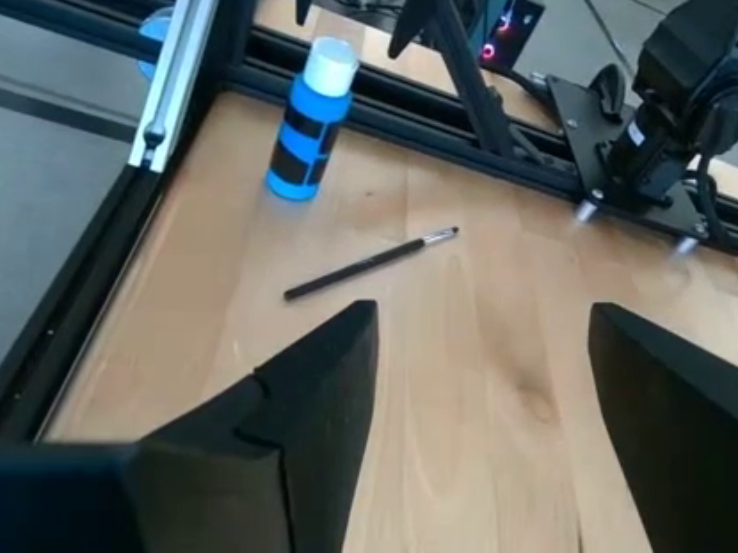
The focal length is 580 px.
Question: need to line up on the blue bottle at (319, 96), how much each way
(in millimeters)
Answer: 75 millimetres to the left, 12 millimetres up

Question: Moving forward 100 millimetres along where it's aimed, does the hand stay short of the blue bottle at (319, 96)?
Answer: Yep

